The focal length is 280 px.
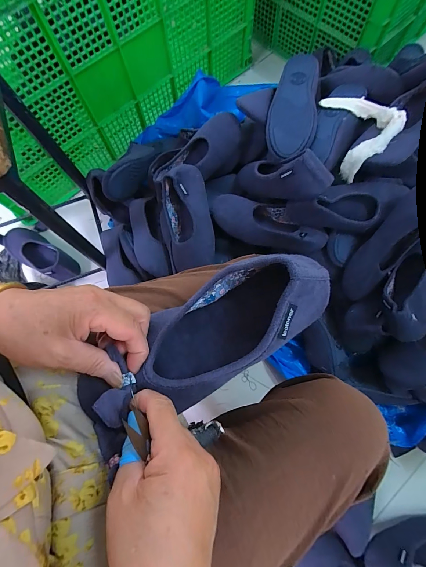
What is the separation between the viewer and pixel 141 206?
680mm

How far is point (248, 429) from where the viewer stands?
0.976 feet

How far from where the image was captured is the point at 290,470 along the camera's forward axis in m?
0.255

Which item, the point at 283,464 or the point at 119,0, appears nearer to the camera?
the point at 283,464

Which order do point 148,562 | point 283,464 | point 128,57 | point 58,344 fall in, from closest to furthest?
point 148,562
point 58,344
point 283,464
point 128,57

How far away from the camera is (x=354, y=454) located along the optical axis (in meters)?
0.256

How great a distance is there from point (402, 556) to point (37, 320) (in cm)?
78.8

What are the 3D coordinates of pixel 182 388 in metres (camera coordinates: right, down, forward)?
(-0.026, 0.090, 0.235)

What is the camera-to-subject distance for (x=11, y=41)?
56.3 cm

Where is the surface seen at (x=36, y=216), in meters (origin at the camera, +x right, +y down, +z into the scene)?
(-0.297, -0.114, 0.465)

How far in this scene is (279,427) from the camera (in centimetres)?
27.8

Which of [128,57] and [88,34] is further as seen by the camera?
[128,57]

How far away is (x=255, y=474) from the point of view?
10.22 inches

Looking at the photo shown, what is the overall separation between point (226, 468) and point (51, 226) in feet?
1.571

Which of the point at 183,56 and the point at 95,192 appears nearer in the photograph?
the point at 95,192

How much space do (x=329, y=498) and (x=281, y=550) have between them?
6.3 cm

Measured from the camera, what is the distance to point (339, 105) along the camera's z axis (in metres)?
0.571

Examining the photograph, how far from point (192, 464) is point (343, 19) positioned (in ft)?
3.960

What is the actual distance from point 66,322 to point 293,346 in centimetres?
62.8

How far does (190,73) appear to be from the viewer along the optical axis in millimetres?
913

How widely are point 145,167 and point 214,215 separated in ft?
0.910

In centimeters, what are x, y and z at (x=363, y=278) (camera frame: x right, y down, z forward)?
(32.4, -1.0, 59.2)

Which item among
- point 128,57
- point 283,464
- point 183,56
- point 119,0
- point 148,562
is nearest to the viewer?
point 148,562
